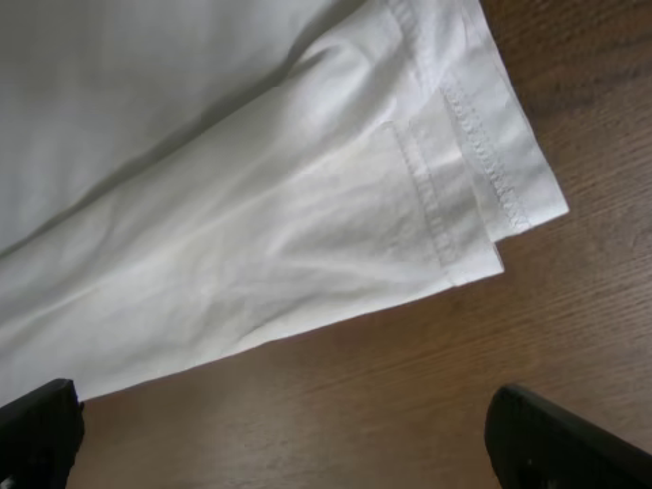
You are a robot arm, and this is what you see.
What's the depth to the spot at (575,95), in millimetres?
167
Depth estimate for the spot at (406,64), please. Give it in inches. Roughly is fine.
7
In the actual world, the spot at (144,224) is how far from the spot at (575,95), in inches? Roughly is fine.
8
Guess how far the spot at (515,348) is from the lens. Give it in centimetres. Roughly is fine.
21
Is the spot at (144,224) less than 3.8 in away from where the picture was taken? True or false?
false
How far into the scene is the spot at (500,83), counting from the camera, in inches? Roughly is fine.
7
